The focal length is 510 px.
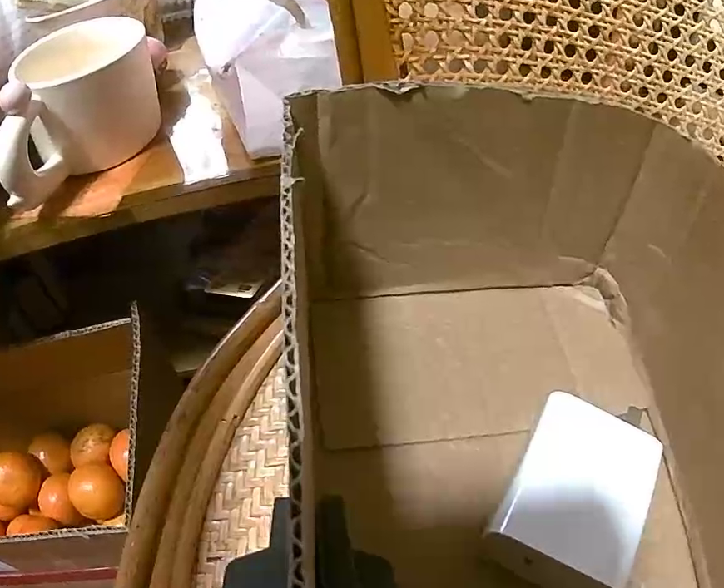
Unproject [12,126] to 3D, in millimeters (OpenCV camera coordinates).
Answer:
(-198, -108, 240)

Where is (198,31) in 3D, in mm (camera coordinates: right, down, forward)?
(-114, -202, 335)

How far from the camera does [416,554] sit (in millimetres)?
163

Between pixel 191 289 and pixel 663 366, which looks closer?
pixel 663 366

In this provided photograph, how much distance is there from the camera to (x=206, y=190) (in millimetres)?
316

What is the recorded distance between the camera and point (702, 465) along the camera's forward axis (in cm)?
15.9

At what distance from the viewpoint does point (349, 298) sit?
0.773ft

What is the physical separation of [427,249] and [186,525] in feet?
0.499

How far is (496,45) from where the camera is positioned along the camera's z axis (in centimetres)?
23.2

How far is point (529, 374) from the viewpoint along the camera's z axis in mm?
212

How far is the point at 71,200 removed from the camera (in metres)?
0.304

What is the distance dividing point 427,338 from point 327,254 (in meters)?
0.057

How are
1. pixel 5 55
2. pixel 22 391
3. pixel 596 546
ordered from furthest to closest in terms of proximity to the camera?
pixel 22 391, pixel 5 55, pixel 596 546

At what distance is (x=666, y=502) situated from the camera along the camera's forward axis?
17.0 cm

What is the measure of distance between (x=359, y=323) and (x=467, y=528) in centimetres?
10.1

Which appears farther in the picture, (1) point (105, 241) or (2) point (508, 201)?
(1) point (105, 241)

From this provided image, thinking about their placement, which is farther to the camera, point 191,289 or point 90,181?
point 191,289

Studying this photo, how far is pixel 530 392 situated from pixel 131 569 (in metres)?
0.174

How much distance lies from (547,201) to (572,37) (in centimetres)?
10.5

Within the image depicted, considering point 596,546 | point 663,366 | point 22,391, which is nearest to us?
point 596,546

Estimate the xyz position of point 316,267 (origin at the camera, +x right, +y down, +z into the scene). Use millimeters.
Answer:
(-19, -12, 220)

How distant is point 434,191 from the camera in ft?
0.669

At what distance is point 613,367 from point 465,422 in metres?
0.078
